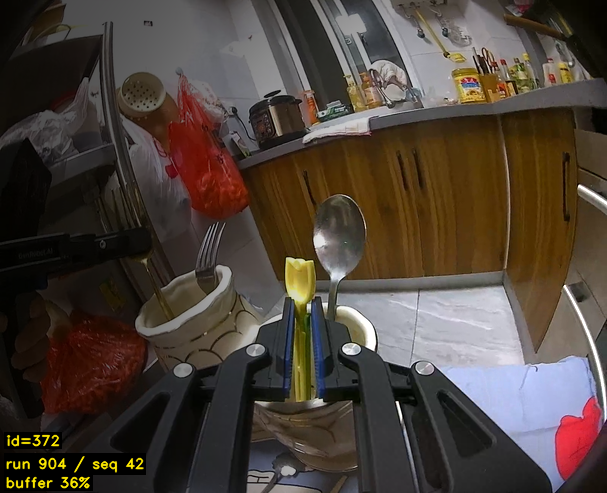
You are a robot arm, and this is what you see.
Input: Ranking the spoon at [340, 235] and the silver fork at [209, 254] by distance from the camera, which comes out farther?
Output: the silver fork
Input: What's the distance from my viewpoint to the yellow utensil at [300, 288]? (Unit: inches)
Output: 5.2 inches
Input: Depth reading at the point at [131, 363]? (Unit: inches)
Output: 12.7 inches
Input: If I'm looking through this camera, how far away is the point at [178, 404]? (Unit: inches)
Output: 1.9 inches
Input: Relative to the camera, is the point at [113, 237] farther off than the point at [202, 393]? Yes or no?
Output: yes
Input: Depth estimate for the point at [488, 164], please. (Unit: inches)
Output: 23.9 inches
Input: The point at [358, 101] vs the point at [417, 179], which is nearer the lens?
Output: the point at [417, 179]
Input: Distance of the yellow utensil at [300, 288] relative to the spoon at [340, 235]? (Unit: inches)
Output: 1.6 inches
